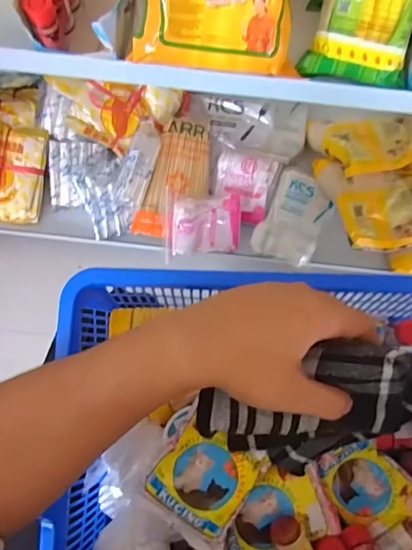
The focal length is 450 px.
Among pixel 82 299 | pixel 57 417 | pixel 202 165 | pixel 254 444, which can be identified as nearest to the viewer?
pixel 57 417

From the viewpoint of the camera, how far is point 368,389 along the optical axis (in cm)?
28.0

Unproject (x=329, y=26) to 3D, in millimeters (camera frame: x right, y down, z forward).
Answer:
(106, -213, 389)

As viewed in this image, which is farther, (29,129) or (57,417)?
(29,129)

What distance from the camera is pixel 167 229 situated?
30.25 inches

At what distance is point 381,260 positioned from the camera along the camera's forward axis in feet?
2.64

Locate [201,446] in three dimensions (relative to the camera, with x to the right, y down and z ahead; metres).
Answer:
(-0.004, 0.127, 0.329)

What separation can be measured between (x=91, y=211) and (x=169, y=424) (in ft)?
1.71

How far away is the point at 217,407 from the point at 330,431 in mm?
80

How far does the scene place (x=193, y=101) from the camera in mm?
841

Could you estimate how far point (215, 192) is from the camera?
0.81 m

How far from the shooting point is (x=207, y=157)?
794 mm

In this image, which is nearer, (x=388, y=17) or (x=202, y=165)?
(x=388, y=17)

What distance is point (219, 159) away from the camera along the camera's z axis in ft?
2.60

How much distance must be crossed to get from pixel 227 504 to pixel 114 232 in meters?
0.57

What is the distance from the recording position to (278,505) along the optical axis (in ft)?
1.14

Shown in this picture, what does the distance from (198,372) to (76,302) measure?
130 millimetres

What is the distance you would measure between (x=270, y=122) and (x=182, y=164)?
6.67 inches

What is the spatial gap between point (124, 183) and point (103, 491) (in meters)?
0.50

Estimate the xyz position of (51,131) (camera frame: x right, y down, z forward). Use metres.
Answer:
(-0.272, -0.253, 0.796)

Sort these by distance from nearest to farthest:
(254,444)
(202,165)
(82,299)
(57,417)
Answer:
(57,417), (254,444), (82,299), (202,165)

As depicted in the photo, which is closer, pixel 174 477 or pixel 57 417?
pixel 57 417

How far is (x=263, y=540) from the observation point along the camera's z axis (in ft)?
1.12
